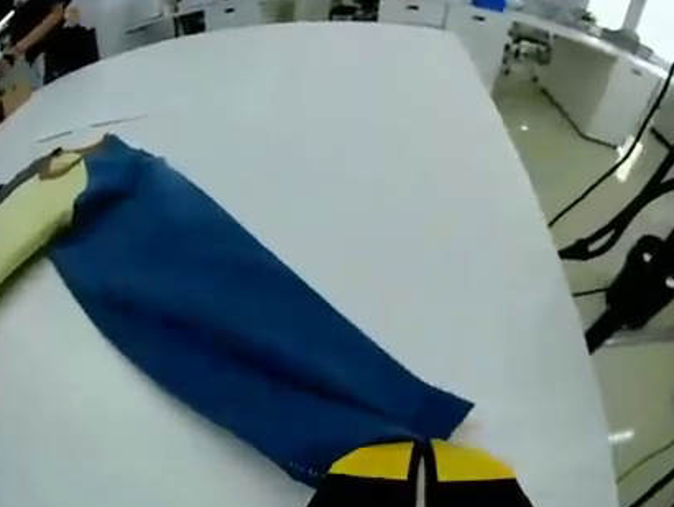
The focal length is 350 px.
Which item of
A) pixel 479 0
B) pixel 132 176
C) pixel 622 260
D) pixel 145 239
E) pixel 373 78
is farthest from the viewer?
pixel 479 0

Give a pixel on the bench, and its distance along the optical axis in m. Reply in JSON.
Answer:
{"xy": [365, 168], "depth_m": 0.276}

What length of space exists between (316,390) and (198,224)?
140mm

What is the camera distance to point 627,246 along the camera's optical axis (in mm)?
1284

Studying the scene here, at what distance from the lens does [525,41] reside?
9.708 feet

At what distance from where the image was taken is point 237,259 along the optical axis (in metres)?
0.20

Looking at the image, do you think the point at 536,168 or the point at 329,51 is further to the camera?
the point at 536,168

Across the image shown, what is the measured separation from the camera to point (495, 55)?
178.6 centimetres

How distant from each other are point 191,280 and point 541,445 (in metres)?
0.20

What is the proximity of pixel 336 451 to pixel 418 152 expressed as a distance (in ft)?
0.83

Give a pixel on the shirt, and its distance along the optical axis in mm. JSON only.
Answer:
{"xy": [184, 300], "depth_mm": 175}

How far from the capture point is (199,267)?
7.77 inches

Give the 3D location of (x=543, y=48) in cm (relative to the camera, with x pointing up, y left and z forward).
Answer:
(236.2, -210.9, 289.0)

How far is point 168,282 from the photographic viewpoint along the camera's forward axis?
0.18 m

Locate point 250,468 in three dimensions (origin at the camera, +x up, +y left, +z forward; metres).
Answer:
(-0.090, 0.042, 0.127)

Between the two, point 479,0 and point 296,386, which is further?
point 479,0

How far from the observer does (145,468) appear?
12.5 cm

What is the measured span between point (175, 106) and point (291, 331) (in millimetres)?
396

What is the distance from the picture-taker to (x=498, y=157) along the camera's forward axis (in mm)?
294
